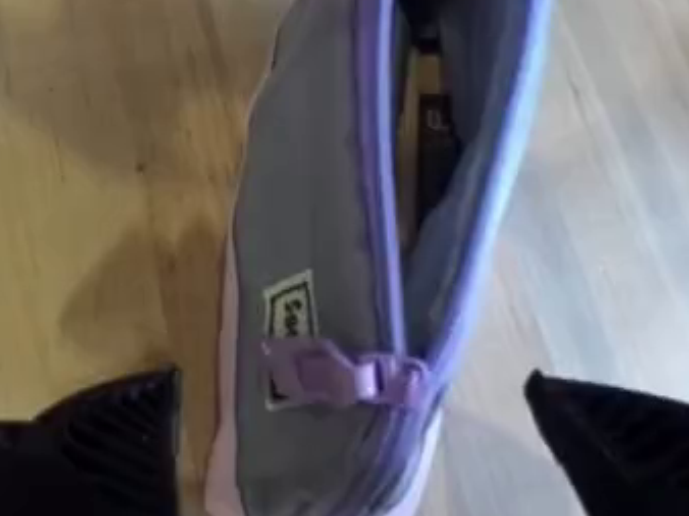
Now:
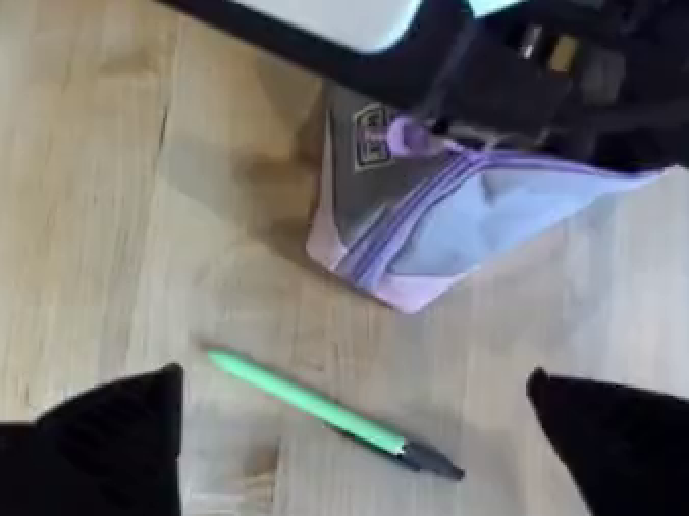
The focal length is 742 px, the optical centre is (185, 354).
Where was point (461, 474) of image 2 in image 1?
out of view
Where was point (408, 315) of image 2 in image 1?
out of view
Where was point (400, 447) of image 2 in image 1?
out of view
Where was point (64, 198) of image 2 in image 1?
out of view
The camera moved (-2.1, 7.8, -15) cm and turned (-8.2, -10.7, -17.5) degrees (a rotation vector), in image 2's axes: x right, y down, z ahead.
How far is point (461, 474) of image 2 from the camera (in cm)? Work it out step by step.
Same point in image 1: out of view, so can't triangulate
Estimated depth ≈ 37.8 cm
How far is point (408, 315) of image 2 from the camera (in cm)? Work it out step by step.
Same point in image 1: out of view, so can't triangulate
Estimated depth ≈ 40.1 cm
